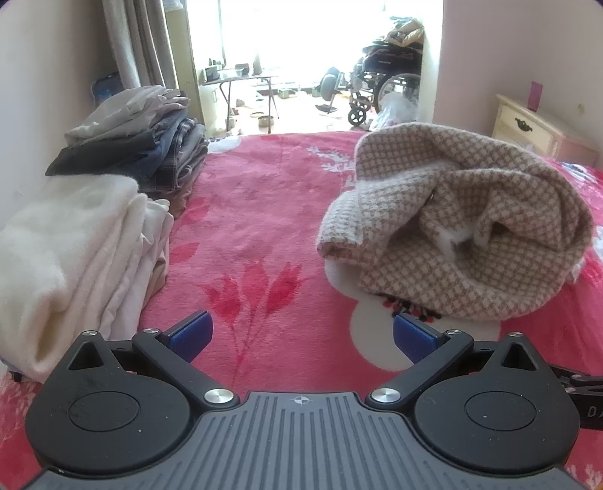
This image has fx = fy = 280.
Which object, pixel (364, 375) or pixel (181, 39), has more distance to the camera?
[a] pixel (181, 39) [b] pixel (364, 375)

[a]

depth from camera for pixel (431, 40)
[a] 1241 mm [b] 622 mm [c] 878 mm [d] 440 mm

[a]

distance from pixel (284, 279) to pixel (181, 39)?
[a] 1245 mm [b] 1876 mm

[b]

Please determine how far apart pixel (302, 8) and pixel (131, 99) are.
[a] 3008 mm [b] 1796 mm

[a]

